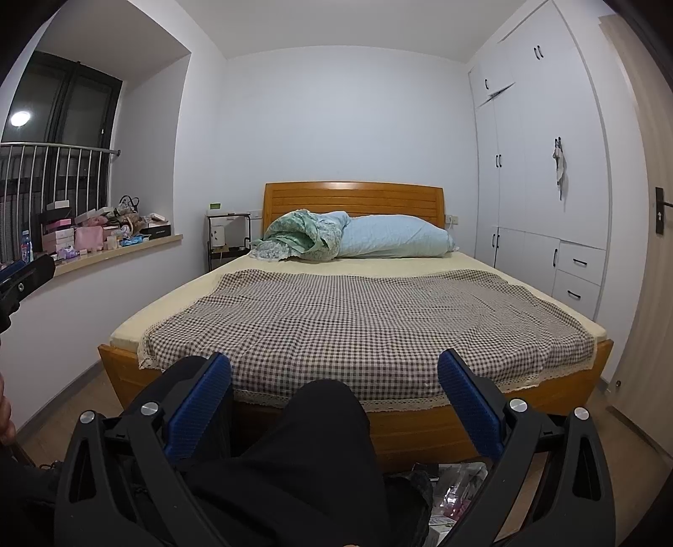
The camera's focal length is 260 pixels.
Input: At what distance from the camera does the blue pillow located at (396, 236) appear in m? Round it.
Output: Around 1.7 m.
Input: Measured from the camera, is the checked blanket located at (362, 320) farther than the wooden bed located at (421, 429)? (Y/N)
Output: Y.
Input: In terms of depth, which comes first from the camera: pixel (366, 158) or the green quilt located at (303, 234)?
Output: The green quilt located at (303, 234).
Input: Which one's further back, pixel (481, 155) or pixel (210, 292)?
Output: Pixel (481, 155).
Input: What's the spatial distance between pixel (375, 169) and the blue pillow located at (396, 236) in m? Round it.
Output: Around 1.0 m.
